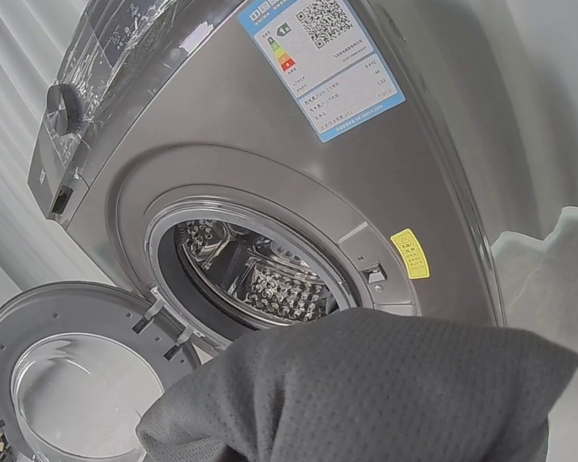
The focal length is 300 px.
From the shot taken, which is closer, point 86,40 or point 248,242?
point 86,40

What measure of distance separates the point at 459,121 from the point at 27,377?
1.045 meters

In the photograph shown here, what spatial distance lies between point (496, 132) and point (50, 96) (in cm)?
82.6

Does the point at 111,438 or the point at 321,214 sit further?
the point at 111,438

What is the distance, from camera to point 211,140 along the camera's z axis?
9.80 inches

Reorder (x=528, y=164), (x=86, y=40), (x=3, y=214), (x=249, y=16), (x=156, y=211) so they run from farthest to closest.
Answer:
(x=3, y=214) > (x=528, y=164) > (x=156, y=211) > (x=86, y=40) > (x=249, y=16)

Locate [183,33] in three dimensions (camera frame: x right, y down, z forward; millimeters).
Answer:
(-78, -150, 193)

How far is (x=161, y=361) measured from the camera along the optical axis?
48.0 cm

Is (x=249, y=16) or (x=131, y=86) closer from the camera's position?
(x=249, y=16)

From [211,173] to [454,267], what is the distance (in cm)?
24.0

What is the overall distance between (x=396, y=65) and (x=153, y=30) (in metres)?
0.179

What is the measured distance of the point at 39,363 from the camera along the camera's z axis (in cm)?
39.0

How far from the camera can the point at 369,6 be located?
0.158 meters

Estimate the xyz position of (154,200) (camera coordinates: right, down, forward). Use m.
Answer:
(-0.163, -0.039, 0.342)

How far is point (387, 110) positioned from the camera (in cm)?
18.6

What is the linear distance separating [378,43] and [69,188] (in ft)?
1.423

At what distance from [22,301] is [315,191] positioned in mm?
502

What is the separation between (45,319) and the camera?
0.392 m

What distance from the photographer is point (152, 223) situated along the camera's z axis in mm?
362

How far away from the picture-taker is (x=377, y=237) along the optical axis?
25.5cm

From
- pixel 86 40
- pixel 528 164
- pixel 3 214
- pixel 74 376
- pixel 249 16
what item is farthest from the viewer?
pixel 3 214

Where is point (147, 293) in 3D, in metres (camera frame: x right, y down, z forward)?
(-0.258, 0.113, 0.502)

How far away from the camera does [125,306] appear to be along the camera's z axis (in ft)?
1.476
